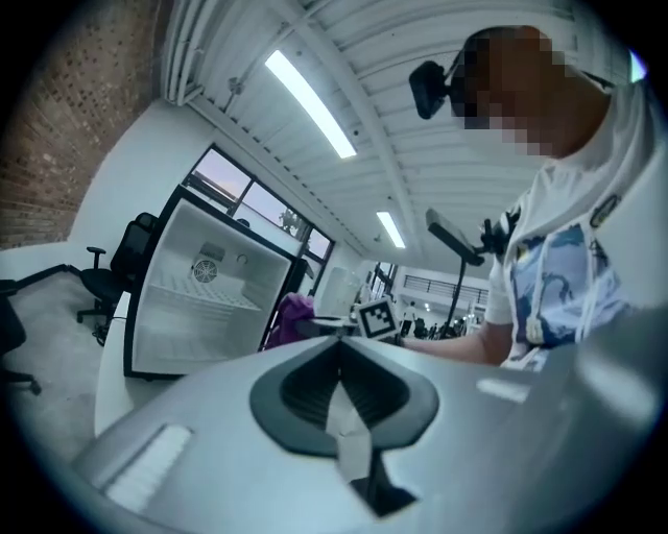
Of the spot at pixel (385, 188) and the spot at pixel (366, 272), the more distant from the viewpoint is the spot at pixel (366, 272).
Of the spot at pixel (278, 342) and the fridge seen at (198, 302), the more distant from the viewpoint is the fridge seen at (198, 302).
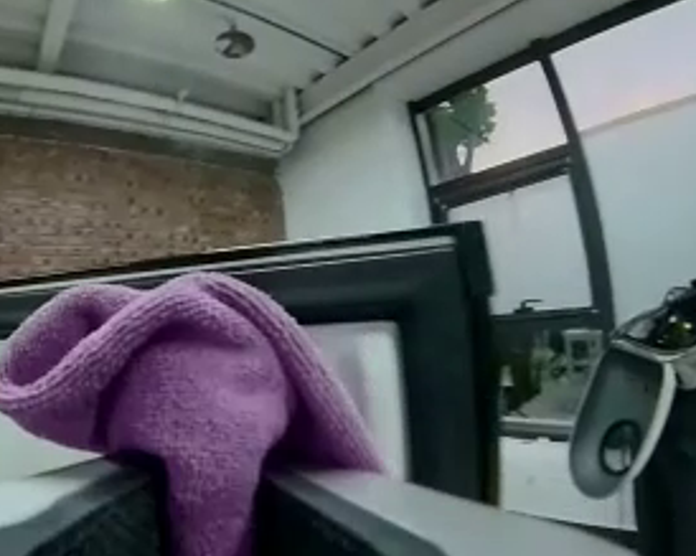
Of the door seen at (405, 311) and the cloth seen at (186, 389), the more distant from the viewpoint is the door.
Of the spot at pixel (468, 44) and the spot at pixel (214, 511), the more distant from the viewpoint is the spot at pixel (468, 44).
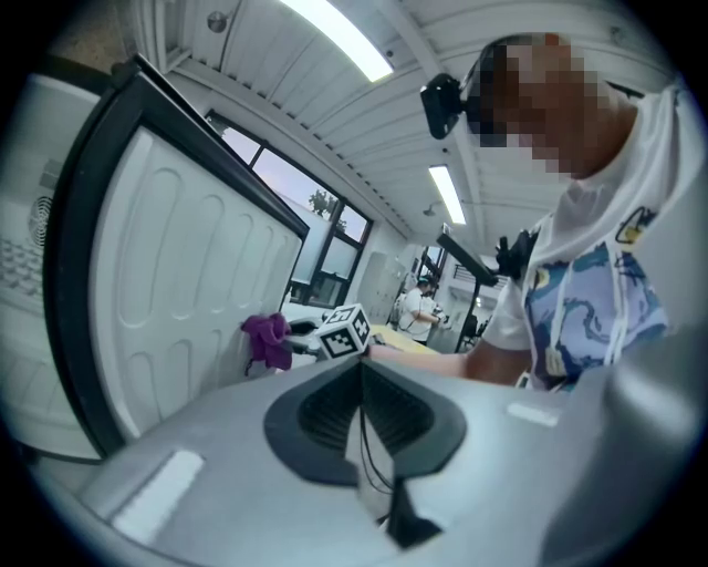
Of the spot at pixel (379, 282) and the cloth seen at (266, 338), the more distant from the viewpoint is the spot at pixel (379, 282).
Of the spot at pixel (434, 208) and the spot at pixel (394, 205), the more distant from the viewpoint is the spot at pixel (394, 205).
